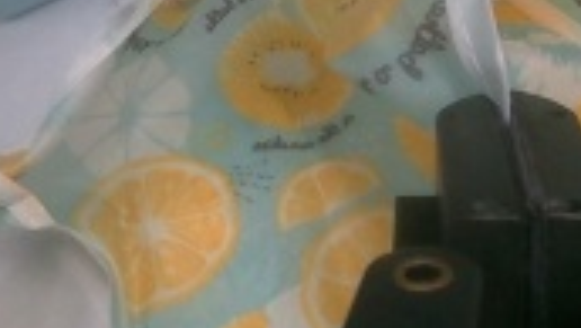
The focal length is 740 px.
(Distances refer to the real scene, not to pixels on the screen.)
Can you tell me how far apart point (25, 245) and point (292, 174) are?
0.083 meters

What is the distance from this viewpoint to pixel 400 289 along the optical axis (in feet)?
0.235

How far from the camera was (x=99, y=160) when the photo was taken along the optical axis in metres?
0.235

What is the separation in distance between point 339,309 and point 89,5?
157 millimetres

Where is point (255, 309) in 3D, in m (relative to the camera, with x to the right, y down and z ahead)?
(-0.009, 0.041, 0.216)

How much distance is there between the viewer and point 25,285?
0.237m

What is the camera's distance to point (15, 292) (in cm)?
23.7

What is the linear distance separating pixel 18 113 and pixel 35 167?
5.1cm

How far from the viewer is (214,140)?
237 millimetres

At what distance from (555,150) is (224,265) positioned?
5.75 inches

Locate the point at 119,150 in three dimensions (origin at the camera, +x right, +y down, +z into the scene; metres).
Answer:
(-0.050, -0.005, 0.235)

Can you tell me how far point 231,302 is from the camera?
21.9 centimetres

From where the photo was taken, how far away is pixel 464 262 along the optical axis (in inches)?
2.91

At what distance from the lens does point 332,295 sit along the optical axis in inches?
8.35

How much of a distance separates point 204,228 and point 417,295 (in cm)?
16.6

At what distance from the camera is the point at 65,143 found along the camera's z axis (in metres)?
0.231

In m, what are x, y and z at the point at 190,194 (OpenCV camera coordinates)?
(-0.029, 0.009, 0.238)
